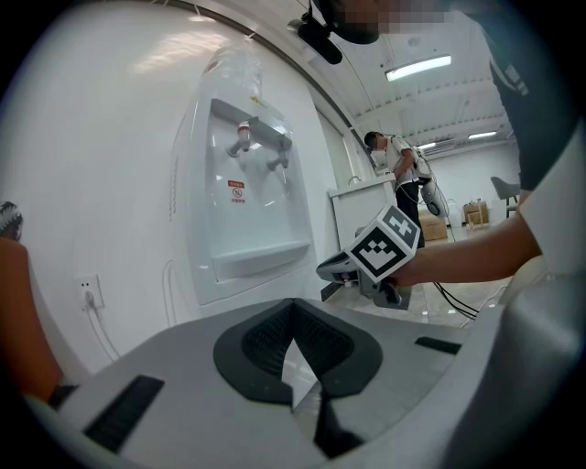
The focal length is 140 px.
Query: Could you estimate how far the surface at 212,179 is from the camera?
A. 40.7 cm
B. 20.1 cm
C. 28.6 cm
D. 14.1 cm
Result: B
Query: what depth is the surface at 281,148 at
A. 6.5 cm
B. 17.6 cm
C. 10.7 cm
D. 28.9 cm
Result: D
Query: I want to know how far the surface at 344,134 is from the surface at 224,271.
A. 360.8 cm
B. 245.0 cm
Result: A
